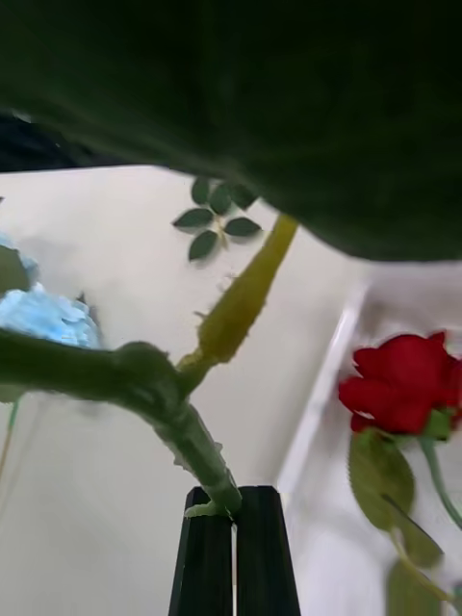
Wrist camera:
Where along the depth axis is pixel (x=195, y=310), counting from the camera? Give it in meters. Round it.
Close to 0.41 m.

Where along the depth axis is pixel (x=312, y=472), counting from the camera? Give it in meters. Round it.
Close to 0.28 m.

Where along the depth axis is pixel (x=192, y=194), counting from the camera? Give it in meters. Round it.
Close to 0.49 m.

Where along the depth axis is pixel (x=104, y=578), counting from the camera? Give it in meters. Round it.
Close to 0.33 m.

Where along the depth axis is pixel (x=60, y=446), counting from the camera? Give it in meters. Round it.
Close to 0.41 m.

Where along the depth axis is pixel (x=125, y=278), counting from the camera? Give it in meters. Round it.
Close to 0.48 m.

